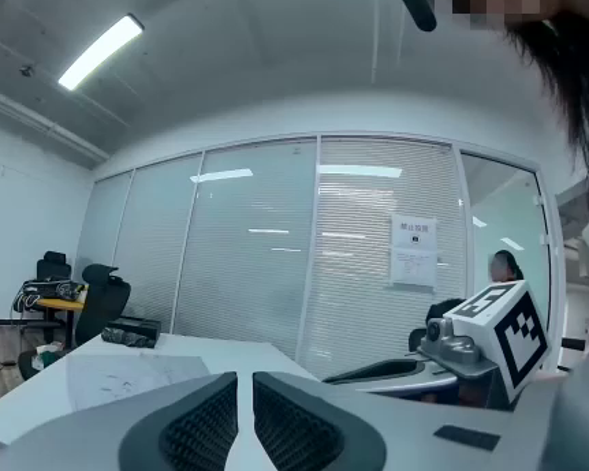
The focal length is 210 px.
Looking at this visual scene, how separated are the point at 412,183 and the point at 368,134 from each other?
1.675ft

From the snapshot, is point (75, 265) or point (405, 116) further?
point (75, 265)

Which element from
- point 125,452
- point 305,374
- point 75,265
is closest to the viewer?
point 125,452

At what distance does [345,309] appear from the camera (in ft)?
4.316

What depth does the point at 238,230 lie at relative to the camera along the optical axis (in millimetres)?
1601

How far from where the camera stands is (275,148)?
1.774 meters

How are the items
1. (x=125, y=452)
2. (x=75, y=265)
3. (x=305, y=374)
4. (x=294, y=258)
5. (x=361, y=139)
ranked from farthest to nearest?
(x=75, y=265) → (x=361, y=139) → (x=294, y=258) → (x=305, y=374) → (x=125, y=452)

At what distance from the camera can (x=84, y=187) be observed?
7.045 ft

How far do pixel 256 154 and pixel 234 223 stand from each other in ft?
2.138

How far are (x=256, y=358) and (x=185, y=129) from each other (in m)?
2.458

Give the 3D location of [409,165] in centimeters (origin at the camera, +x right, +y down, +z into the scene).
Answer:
(87.1, -53.5, 154.1)

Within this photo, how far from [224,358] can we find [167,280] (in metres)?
1.151

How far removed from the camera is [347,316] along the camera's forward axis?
130.0cm

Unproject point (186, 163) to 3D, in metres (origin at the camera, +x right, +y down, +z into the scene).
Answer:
(-1.072, -0.795, 1.935)

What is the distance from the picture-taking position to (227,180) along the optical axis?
5.776ft

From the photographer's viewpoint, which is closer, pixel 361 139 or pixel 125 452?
pixel 125 452

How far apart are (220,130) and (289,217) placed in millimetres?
1247

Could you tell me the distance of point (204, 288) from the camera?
150.1 cm

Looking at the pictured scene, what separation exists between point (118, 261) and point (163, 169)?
1.168m

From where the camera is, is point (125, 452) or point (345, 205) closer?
point (125, 452)

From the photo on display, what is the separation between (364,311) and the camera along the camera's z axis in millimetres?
1294

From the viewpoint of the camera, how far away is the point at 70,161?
191.6cm

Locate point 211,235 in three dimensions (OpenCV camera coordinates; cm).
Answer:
(-68.7, -1.4, 163.1)
